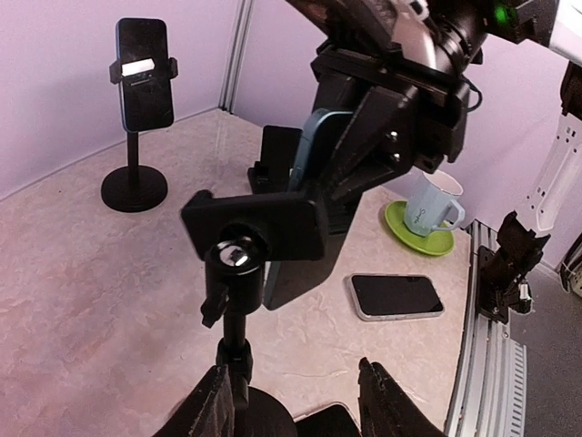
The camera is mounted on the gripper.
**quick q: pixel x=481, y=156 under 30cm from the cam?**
No.

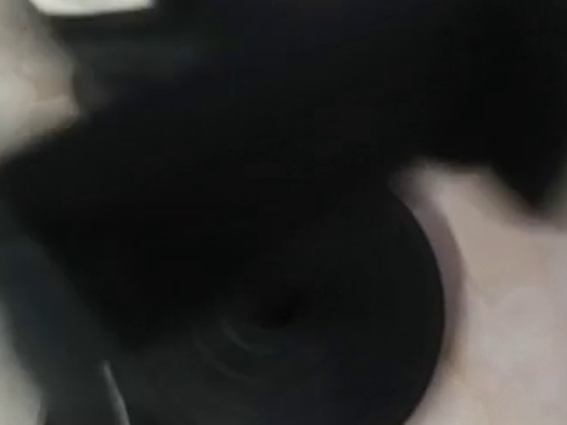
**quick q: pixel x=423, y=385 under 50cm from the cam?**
Yes.

